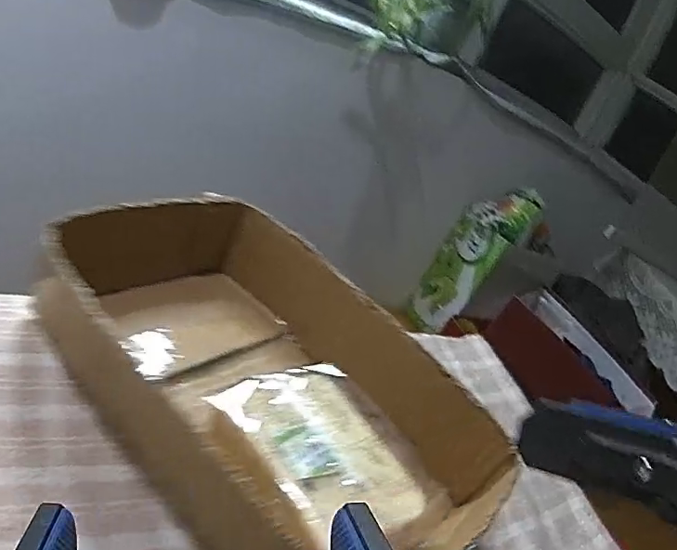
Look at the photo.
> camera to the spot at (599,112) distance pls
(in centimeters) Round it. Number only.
205
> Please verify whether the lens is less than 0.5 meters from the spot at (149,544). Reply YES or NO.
YES
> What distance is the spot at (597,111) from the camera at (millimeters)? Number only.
2057
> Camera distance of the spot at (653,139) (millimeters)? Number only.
1989
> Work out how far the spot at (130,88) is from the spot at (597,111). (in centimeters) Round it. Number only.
197
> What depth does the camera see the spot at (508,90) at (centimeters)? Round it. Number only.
184
